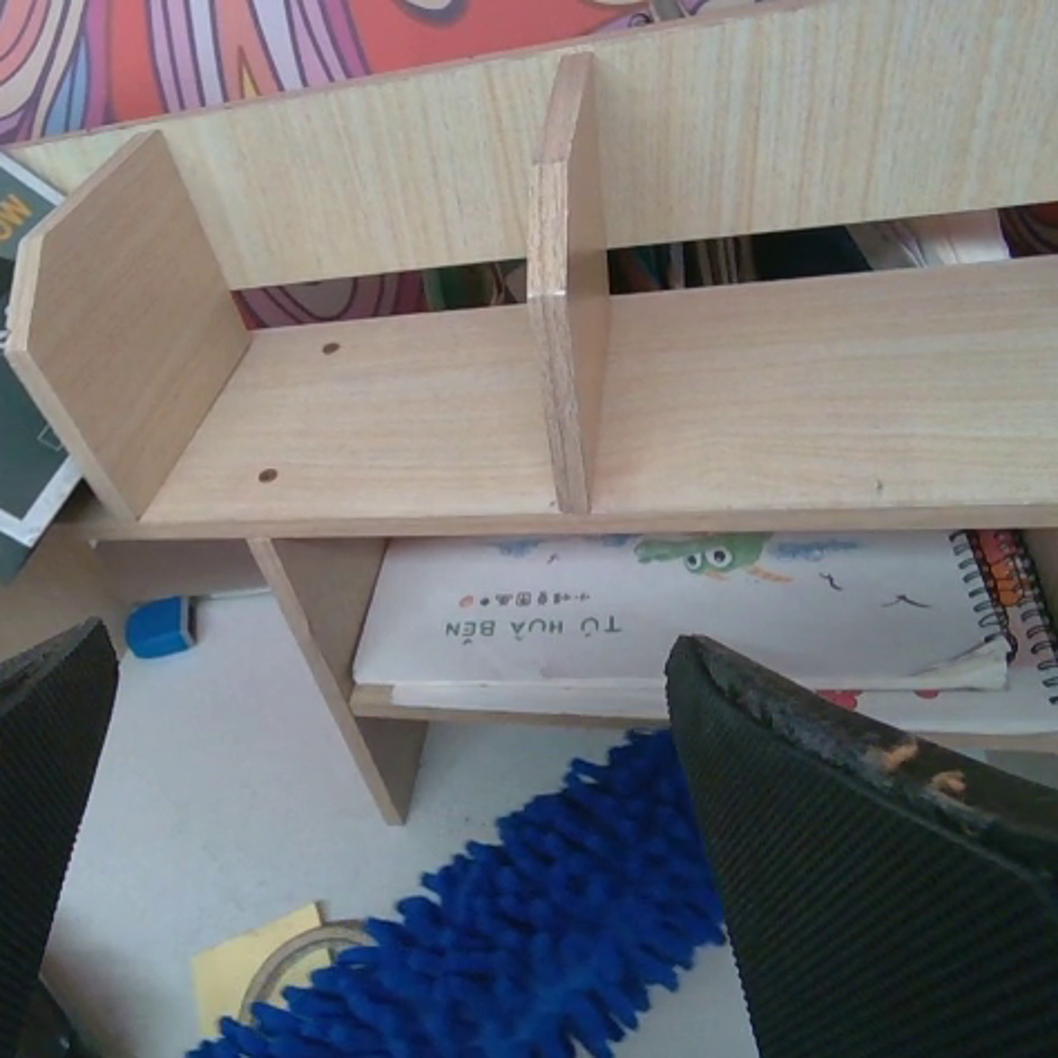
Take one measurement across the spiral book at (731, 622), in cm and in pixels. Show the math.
Actual span ≈ 27.8 cm
Endpoints: (364, 629), (988, 618)
Span in the image = sqrt((988 - 364)^2 + (629 - 618)^2) = 624 px
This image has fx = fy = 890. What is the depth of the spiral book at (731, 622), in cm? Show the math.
Depth = focal length * actual span / span in the image = 890 * 27.8 / 624 = 39.7 cm
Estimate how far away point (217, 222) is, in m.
0.41
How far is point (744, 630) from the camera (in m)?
0.39
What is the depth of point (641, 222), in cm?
37.0
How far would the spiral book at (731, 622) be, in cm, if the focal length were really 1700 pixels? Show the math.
Depth = focal length * actual span / span in the image = 1700 * 27.8 / 624 = 75.7 cm
